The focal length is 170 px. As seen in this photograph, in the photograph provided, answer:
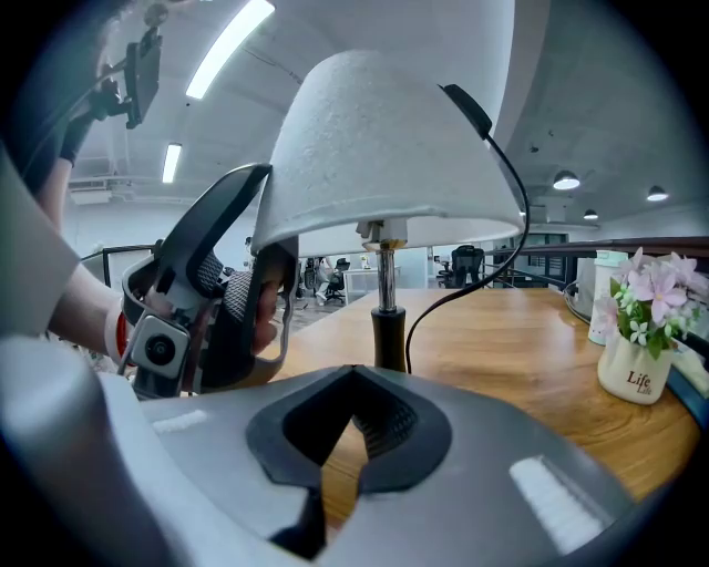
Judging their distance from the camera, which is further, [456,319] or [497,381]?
[456,319]

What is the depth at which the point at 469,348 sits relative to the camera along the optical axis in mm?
299

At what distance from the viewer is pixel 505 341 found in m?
0.286

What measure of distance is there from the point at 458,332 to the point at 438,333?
0.052 meters

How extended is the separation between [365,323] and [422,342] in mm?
195

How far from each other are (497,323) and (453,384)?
295 millimetres

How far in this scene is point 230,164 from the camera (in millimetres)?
3070

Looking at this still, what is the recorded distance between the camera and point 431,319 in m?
0.483

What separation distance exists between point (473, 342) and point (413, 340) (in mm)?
137

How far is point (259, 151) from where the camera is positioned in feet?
9.618

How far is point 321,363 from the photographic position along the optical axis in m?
0.315

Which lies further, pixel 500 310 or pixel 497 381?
pixel 500 310

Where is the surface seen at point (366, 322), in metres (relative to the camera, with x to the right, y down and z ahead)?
(0.032, 0.129, 0.516)

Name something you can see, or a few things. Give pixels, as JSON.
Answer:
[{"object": "table", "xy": [521, 332]}]

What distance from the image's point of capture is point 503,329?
341 mm

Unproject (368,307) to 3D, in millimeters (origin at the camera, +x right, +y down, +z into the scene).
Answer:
(50, 103, 668)

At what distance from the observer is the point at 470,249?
8.108 ft

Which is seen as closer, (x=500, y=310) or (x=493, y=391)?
(x=493, y=391)
